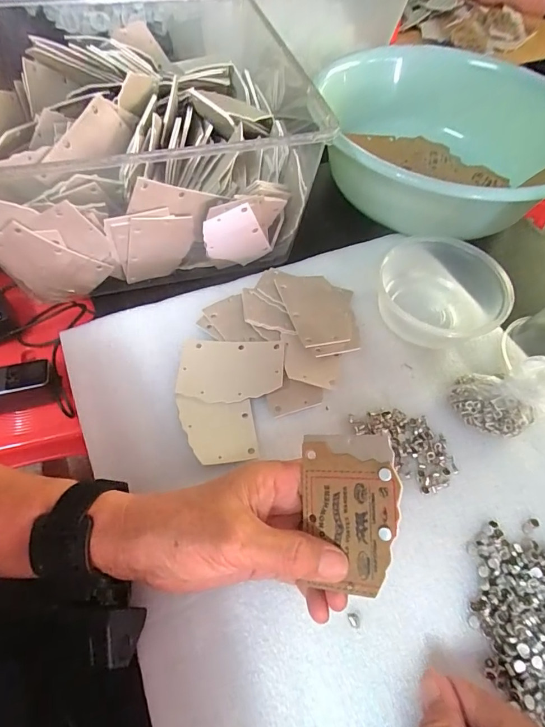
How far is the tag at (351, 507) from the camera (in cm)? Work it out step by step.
Opposite edges: (351, 435), (351, 595)
Real size ≈ 9.0 cm
Apparent size = 595 - 435 = 160 px
Focal length ≈ 410 px
Depth = focal length * real size / apparent size = 410 * 9.0 / 160 = 23.1 cm
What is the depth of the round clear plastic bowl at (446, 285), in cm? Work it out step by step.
Opposite edges: (377, 292), (514, 292)
Real size ≈ 12.2 cm
Apparent size = 514 - 377 = 137 px
Depth = focal length * real size / apparent size = 410 * 12.2 / 137 = 36.5 cm
